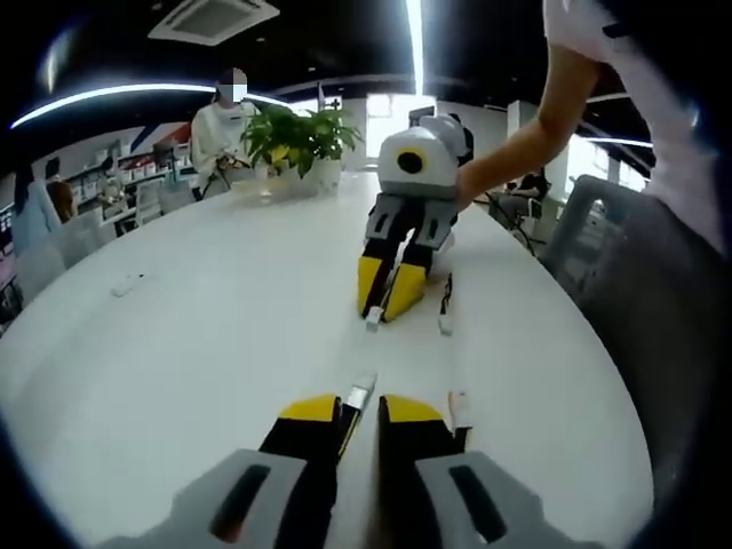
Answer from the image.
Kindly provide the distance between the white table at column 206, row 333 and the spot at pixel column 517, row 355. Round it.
0.25 meters

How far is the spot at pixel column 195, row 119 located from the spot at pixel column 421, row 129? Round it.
1.53 meters

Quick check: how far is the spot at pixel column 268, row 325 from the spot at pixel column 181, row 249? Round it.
0.32 meters

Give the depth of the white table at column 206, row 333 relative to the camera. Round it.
0.17 meters

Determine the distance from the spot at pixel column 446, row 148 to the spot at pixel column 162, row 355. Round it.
0.30 meters

